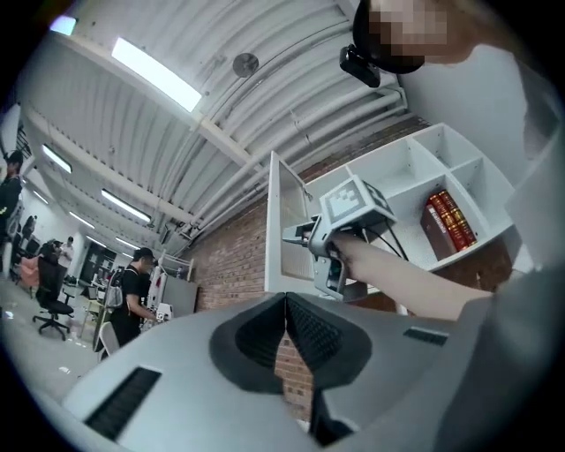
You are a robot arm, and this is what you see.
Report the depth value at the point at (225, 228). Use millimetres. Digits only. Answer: 2080
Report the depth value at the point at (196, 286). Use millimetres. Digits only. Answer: 1793
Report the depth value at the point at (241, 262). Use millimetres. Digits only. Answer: 1414
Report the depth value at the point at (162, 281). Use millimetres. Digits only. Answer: 1426
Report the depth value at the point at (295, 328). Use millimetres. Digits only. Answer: 90
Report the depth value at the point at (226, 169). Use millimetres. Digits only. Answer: 1772
